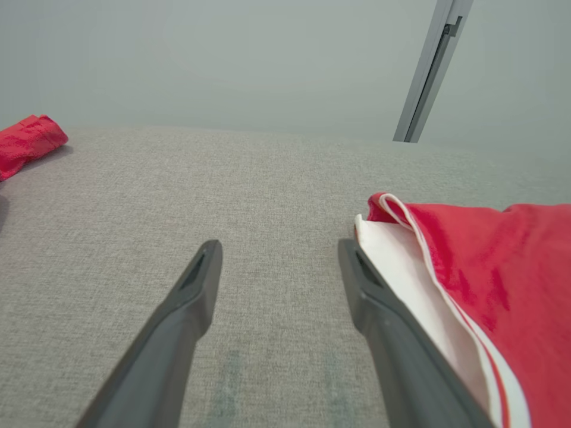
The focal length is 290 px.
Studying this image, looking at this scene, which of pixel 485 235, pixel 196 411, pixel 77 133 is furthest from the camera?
pixel 77 133

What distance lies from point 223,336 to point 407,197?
19.9 cm

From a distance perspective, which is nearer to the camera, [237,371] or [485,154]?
[237,371]

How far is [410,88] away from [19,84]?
82.3 centimetres

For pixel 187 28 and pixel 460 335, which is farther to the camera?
pixel 187 28

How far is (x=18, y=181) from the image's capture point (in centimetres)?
25.6

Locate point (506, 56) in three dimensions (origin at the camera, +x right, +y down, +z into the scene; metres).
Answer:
(0.451, -0.322, 0.583)

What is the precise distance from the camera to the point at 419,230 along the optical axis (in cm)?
17.3

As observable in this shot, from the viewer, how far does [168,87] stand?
60.9 centimetres

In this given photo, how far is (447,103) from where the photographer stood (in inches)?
25.41

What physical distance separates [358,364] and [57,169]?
312 millimetres

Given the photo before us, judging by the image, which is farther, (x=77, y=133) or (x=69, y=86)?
(x=69, y=86)

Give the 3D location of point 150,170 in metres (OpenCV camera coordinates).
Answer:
(-0.128, -0.041, 0.277)

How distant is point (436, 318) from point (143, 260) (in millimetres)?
175

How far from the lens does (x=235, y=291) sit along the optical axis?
6.76 inches

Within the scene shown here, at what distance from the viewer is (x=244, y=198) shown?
0.245m

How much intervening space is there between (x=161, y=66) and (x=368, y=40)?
1.341 feet

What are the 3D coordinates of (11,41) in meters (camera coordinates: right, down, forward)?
(-0.534, -0.338, 0.547)

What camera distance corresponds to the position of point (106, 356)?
5.46 inches

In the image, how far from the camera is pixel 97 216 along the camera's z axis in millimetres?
218

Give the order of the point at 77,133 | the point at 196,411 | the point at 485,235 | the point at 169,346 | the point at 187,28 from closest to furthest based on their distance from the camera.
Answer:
1. the point at 169,346
2. the point at 196,411
3. the point at 485,235
4. the point at 77,133
5. the point at 187,28

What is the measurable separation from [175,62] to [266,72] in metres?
0.181

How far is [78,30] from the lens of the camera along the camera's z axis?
1.782 ft
